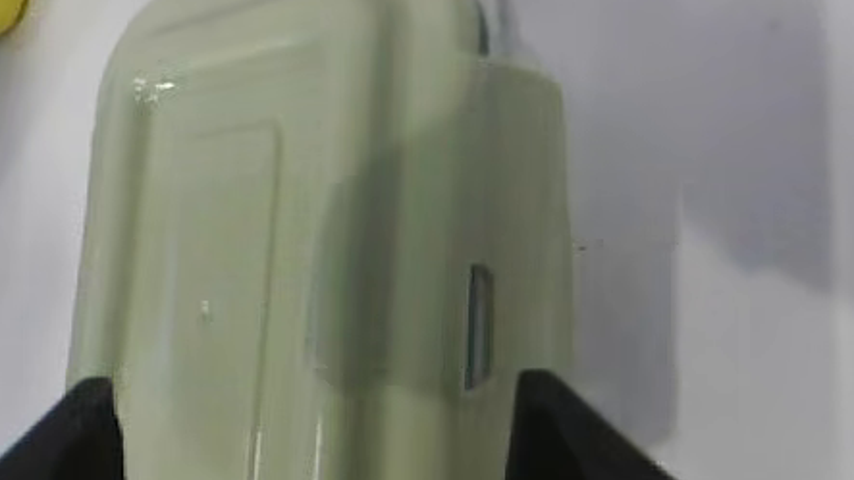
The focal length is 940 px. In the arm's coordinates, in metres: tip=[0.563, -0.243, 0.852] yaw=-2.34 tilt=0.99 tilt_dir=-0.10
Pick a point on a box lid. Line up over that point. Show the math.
Box lid: at (313, 373)
Where the gripper would land: (415, 446)
Gap right in the picture ≈ -0.017 m
Gap up in the picture ≈ 0.012 m
Picture right, in the arm's axes = (cos(yaw), sin(yaw)) = (cos(-2.34), sin(-2.34)) = (-0.696, -0.718)
Picture up, in the arm's axes = (-sin(yaw), cos(yaw)) = (0.718, -0.696)
Move = gap right × picture right + gap up × picture up = -0.017 × (-0.696, -0.718) + 0.012 × (0.718, -0.696) = (0.020, 0.004) m
Target = tip + move = (0.563, -0.243) + (0.020, 0.004) = (0.583, -0.239) m
Distance to move = √(0.020² + 0.004²) = 0.02040 m
Lined up before moving (within 0.02 m)? 0.02040 ≥ 0.02, so no
